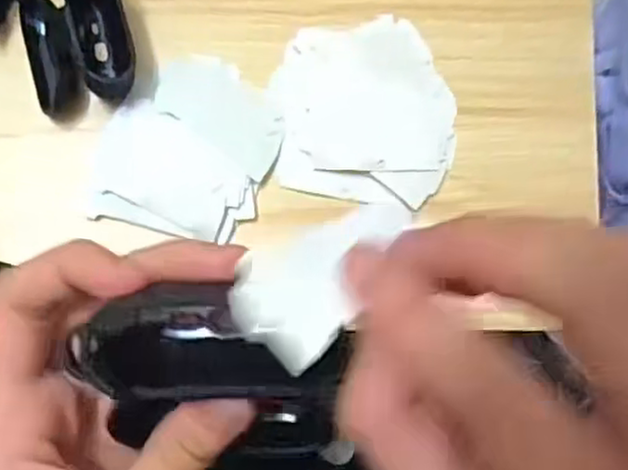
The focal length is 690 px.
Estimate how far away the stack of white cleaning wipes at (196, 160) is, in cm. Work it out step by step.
Opposite edges: (95, 149), (279, 149)
Physical size ≈ 9.6 cm
Apparent size = 279 − 95 = 184 px
Depth = focal length × physical size ÷ apparent size = 690 × 9.6 ÷ 184 = 36.0 cm
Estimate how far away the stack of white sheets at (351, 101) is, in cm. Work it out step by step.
Opposite edges: (380, 15), (380, 201)
Physical size ≈ 10.0 cm
Apparent size = 201 − 15 = 186 px
Depth = focal length × physical size ÷ apparent size = 690 × 10.0 ÷ 186 = 37.1 cm
